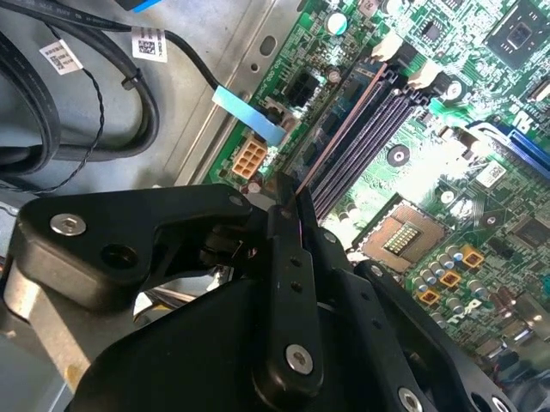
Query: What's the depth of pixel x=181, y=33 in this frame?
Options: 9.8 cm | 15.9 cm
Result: 15.9 cm
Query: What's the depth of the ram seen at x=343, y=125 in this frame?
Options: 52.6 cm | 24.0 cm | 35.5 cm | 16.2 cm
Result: 16.2 cm
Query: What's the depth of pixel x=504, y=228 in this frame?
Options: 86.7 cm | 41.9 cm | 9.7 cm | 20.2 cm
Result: 20.2 cm
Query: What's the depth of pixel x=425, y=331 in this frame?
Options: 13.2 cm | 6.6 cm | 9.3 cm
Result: 9.3 cm
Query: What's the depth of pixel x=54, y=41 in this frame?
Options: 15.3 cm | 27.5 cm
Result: 15.3 cm
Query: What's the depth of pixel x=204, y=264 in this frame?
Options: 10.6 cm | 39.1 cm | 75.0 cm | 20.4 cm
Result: 10.6 cm
